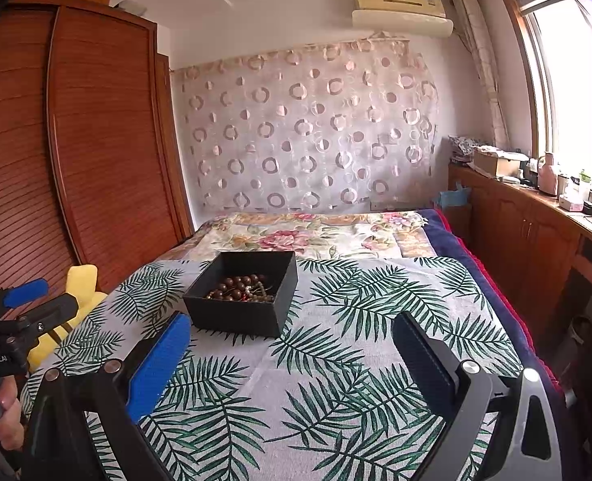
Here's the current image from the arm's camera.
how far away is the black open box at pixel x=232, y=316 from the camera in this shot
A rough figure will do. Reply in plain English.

In this image, the depth of the black open box at pixel x=232, y=316 is roughly 0.3 metres.

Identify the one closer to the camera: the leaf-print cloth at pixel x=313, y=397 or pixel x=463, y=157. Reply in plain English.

From the camera's viewpoint, the closer of the leaf-print cloth at pixel x=313, y=397 and pixel x=463, y=157 is the leaf-print cloth at pixel x=313, y=397.

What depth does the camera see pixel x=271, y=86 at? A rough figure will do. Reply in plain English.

Along the camera's viewing axis, pixel x=271, y=86 is 1.8 metres out.

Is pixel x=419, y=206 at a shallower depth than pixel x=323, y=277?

No.

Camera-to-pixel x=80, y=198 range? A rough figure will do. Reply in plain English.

The range from the camera to pixel x=80, y=198 is 0.7 metres.

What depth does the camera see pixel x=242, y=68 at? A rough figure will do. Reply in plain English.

The camera sees pixel x=242, y=68 at a depth of 1.8 metres.

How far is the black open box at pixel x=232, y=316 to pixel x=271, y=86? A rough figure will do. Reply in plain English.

The 3D distance between the black open box at pixel x=232, y=316 and pixel x=271, y=86 comes to 2.1 metres.

